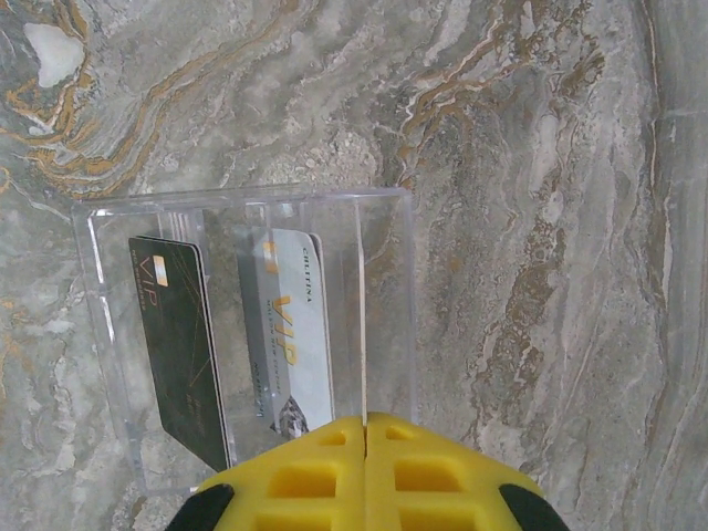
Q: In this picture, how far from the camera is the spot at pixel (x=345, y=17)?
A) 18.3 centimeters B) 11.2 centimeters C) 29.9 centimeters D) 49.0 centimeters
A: A
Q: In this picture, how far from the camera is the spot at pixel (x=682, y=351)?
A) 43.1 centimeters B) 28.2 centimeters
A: B
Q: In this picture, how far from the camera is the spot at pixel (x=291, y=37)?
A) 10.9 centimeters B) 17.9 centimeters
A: B
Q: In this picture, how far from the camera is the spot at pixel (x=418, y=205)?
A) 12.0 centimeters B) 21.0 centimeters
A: B
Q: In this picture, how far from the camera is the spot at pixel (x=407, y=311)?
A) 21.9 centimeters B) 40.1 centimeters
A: A
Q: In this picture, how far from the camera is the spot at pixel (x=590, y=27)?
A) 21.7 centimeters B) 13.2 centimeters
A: A
